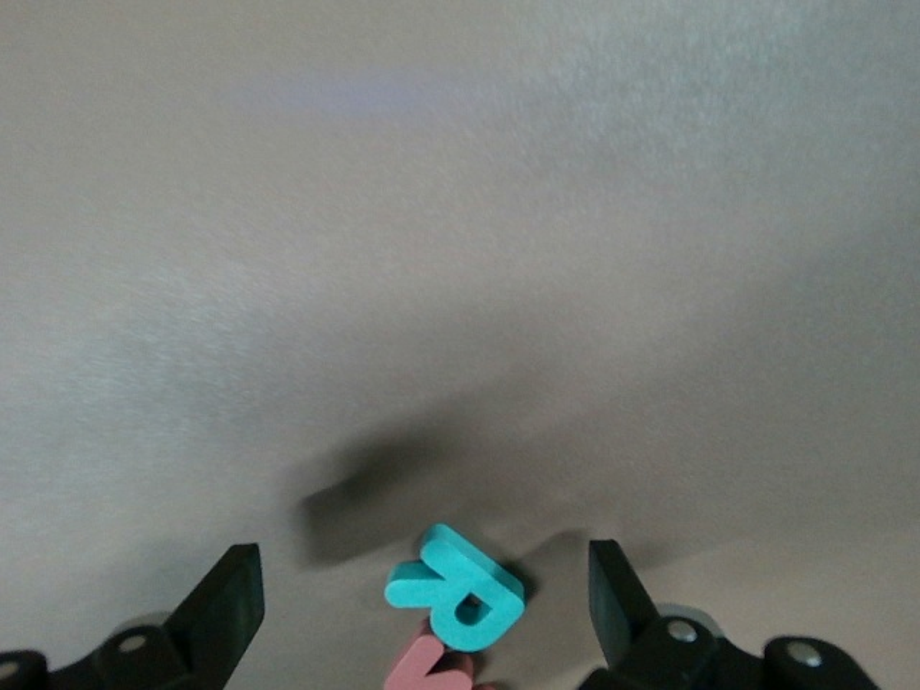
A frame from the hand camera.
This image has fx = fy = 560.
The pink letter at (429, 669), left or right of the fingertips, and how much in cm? Right: 0.1 cm.
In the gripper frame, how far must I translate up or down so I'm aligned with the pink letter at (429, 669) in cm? Down: 3.3 cm.
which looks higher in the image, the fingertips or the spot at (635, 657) The fingertips.
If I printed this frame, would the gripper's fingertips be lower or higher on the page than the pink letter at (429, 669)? Higher.
